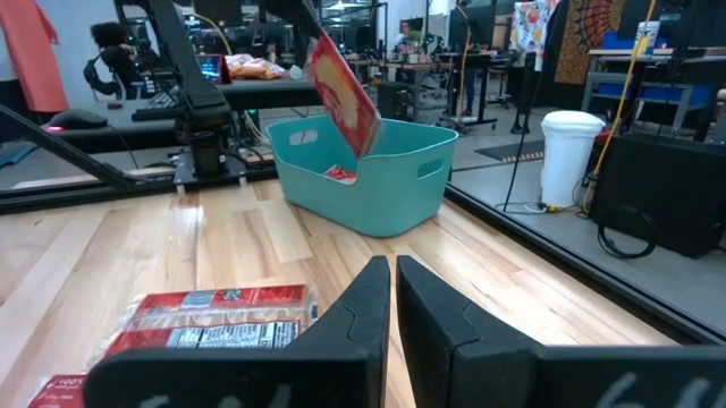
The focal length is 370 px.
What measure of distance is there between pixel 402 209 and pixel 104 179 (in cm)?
51.3

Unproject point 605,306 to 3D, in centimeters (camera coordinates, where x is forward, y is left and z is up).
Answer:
(36.4, -24.3, -10.1)

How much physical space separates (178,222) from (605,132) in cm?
261.4

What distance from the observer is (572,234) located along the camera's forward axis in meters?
2.176

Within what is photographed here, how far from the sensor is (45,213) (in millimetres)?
578

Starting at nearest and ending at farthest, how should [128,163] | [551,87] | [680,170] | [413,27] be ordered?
[128,163] → [680,170] → [413,27] → [551,87]

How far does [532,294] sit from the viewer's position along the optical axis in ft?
1.258

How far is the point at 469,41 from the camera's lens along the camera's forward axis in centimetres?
381.3

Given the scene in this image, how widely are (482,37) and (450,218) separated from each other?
3.900 meters

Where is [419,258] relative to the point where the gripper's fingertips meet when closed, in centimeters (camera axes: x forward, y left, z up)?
(33.7, -6.0, -4.7)

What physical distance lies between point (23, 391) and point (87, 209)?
39.1 cm

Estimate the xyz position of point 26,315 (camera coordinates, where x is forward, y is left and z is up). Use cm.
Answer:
(35.7, 32.6, -10.8)

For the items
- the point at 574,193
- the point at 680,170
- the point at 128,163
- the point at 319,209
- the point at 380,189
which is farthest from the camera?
the point at 574,193

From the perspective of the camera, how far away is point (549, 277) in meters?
0.410

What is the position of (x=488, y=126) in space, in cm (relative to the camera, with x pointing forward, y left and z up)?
(472.3, -163.0, 100.6)

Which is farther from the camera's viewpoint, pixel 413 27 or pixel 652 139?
pixel 413 27

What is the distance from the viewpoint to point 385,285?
0.276ft

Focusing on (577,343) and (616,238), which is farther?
(616,238)

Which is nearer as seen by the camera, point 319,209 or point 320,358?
point 320,358

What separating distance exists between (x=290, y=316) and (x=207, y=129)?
1.466 ft

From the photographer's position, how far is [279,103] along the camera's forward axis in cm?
99.9

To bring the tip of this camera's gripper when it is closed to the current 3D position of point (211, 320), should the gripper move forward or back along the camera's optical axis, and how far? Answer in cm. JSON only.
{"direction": "forward", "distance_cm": 22.3}

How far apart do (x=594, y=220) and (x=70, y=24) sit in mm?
5218

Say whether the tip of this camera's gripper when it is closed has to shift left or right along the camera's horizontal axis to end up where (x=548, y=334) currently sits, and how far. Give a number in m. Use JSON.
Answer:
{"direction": "right", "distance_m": 0.159}

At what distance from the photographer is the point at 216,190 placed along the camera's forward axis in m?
0.669

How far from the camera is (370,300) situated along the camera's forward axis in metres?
0.075

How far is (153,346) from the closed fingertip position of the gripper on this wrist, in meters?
0.285
